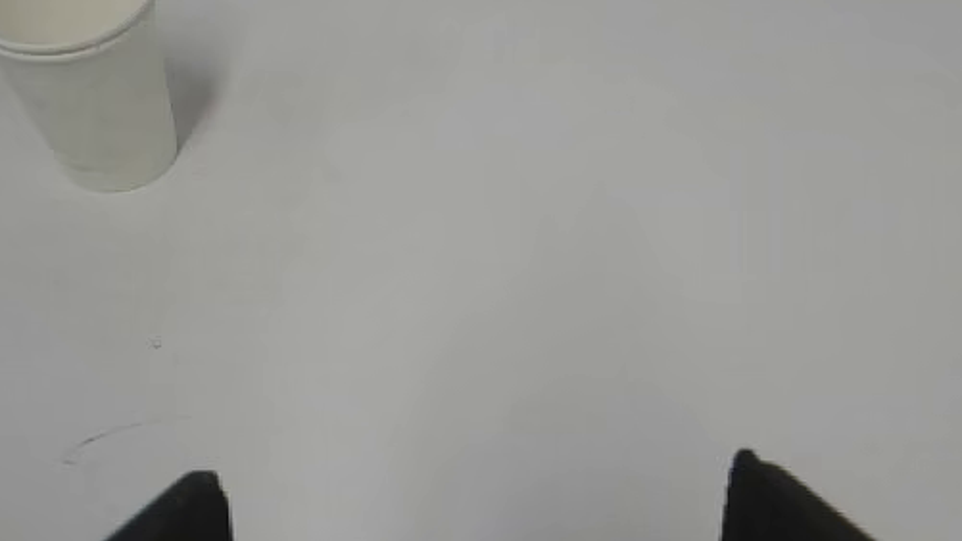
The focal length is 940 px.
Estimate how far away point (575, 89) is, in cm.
48.5
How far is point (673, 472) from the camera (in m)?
0.363
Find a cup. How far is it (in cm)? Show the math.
Location: (77, 60)
Edges: (21, 103), (152, 16)
Size in pixels = √((152 - 21)² + (103 - 16)²) = 157 px
Actual size ≈ 6.5 cm
Depth = focal length × actual size / size in pixels = 940 × 6.5 / 157 = 38.9 cm
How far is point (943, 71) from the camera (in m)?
0.506
